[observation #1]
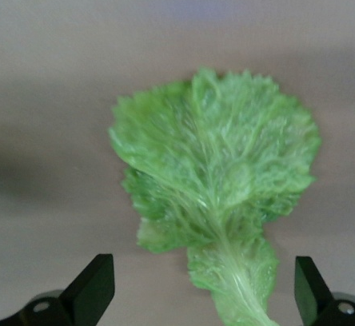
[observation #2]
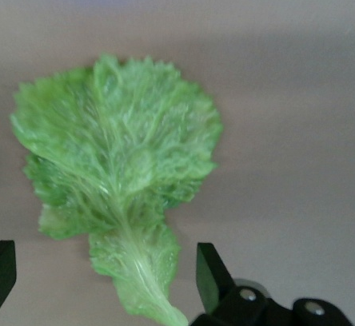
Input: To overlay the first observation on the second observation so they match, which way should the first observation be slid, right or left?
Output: Left
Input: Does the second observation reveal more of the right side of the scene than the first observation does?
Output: Yes
